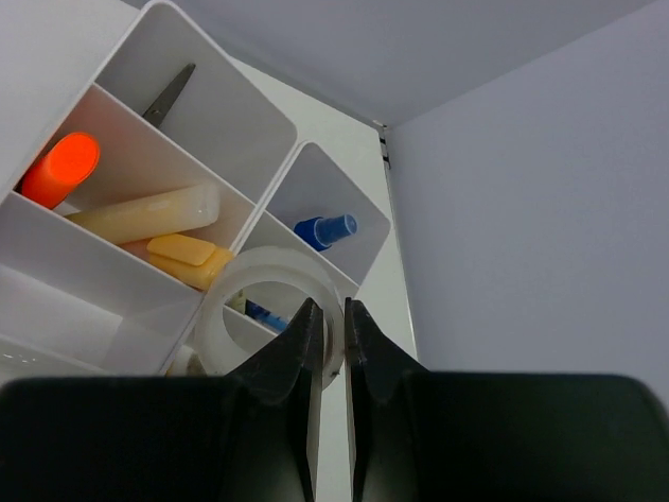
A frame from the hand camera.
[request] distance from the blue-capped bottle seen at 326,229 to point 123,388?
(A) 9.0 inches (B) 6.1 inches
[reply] A
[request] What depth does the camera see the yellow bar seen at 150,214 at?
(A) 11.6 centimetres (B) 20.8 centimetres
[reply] B
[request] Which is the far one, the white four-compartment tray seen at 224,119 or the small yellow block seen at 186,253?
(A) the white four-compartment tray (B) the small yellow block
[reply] A
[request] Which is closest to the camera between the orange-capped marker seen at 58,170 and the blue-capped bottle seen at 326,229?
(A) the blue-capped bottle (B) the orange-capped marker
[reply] B
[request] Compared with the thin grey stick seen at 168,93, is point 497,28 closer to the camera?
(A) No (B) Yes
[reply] A
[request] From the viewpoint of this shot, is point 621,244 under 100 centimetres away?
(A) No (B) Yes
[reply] B
